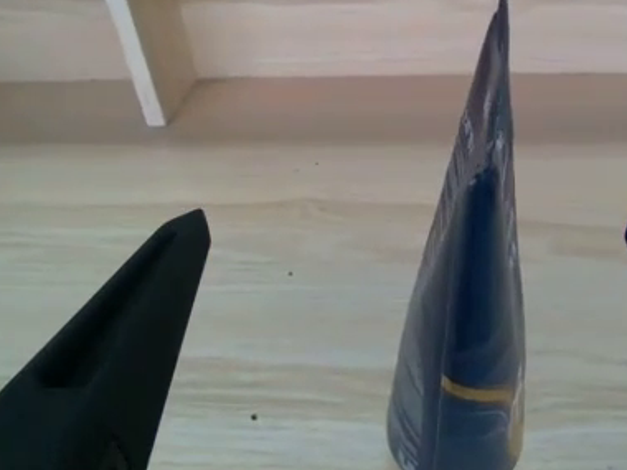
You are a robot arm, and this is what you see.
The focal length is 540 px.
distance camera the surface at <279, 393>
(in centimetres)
Approx. 28.7 centimetres
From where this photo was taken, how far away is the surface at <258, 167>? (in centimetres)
Approx. 44.2 centimetres
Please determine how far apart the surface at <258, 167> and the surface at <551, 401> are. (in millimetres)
Approx. 282 millimetres
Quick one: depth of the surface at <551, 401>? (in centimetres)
Approx. 25.8 centimetres
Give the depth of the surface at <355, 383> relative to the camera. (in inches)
Approx. 11.2 inches
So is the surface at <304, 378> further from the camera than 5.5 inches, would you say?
Yes
